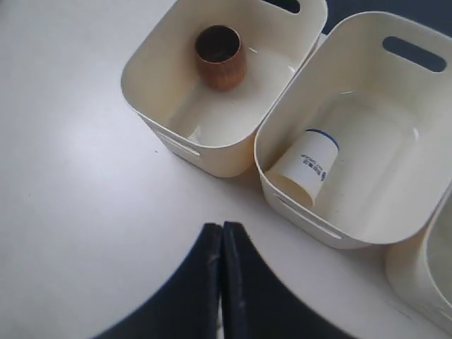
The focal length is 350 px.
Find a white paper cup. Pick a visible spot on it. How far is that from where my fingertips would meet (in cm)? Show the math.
Where the fingertips would meet: pixel (223, 247), depth ≈ 12.0 cm
White paper cup: pixel (300, 172), depth ≈ 41.6 cm
Ahead = object depth - fingertip depth = 41.6 - 12.0 = 29.6 cm
Right of the fingertips ≈ 9.1 cm
Down from the fingertips ≈ -1.1 cm
Distance = √(ahead² + right² + down²) = √(29.6² + 9.1² + (-1.1)²) = 31.0 cm
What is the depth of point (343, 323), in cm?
41.7
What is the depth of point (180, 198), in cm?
49.5
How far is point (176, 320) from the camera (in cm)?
6.4
